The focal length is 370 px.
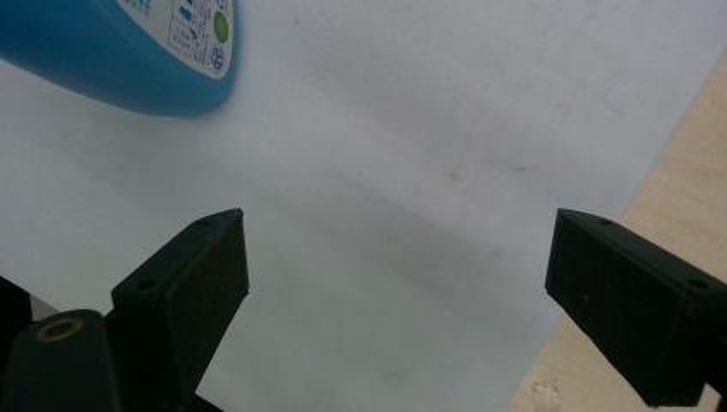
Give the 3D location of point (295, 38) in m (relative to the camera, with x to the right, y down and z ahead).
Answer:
(-0.028, -0.072, 0.158)

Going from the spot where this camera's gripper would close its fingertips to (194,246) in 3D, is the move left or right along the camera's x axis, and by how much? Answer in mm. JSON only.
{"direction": "left", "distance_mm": 44}

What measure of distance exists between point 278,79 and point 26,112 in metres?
0.119

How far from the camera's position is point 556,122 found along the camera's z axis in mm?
151

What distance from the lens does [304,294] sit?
0.533ft

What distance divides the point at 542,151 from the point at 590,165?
0.066 feet

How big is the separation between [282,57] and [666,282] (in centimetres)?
15.0

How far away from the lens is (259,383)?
166mm

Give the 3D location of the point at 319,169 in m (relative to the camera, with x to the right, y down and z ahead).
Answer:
(-0.018, -0.016, 0.159)

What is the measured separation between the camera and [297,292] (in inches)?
6.40

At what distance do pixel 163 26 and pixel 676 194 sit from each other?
211 millimetres

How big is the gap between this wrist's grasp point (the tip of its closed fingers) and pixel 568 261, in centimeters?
4.7

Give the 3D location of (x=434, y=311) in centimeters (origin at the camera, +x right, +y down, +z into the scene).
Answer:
(3.1, 4.5, 15.8)

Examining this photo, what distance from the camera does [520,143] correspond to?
0.153 metres

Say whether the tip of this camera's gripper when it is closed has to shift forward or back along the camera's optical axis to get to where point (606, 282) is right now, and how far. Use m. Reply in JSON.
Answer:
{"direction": "back", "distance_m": 0.035}

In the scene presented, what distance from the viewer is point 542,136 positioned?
15.2cm

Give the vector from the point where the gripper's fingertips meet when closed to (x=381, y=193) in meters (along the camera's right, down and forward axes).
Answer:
(-0.001, -0.014, 0.045)

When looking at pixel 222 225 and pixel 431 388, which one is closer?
pixel 222 225

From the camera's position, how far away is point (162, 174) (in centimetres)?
16.5

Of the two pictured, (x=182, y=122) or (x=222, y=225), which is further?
(x=182, y=122)

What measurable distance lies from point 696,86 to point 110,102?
0.720 ft

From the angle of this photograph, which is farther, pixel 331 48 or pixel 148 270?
pixel 331 48

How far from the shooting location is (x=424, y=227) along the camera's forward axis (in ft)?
0.515

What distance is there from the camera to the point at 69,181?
169 millimetres

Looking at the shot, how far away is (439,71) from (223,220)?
0.109 meters
